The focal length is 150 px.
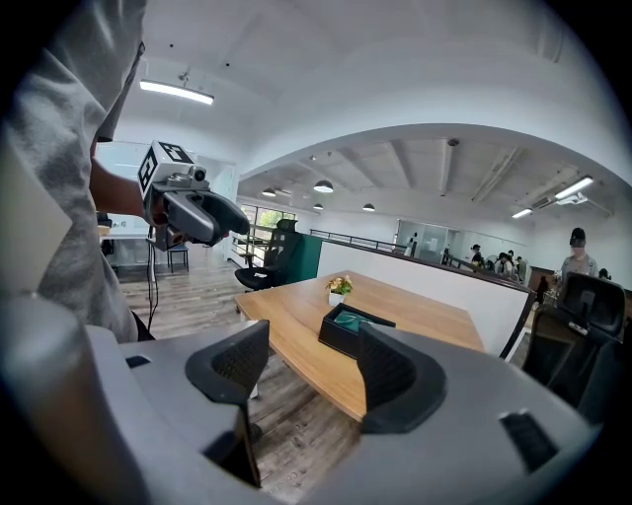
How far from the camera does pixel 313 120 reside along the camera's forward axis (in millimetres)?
1688

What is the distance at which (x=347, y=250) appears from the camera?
54.41 inches

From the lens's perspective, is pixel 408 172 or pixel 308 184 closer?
pixel 408 172

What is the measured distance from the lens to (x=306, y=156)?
6.661 feet

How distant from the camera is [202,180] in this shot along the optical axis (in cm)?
19.6

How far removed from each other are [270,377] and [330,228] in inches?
245.38

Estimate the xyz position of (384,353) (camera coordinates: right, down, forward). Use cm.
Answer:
(3.4, 5.1, 6.1)

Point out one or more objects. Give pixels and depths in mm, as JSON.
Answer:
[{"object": "tissue box", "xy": [348, 330], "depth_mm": 377}]

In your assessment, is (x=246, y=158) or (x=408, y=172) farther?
(x=408, y=172)

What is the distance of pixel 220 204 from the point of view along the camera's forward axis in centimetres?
20.6

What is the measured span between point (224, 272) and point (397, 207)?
5976 millimetres

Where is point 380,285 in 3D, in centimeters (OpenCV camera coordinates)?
(48.4, 26.9, 105.2)

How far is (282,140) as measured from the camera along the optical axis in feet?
6.97

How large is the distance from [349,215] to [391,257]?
5483 mm

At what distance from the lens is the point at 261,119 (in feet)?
7.99

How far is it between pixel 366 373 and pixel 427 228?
6298 millimetres

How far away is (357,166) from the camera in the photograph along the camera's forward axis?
418.6 centimetres

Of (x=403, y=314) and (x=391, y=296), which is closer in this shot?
(x=403, y=314)
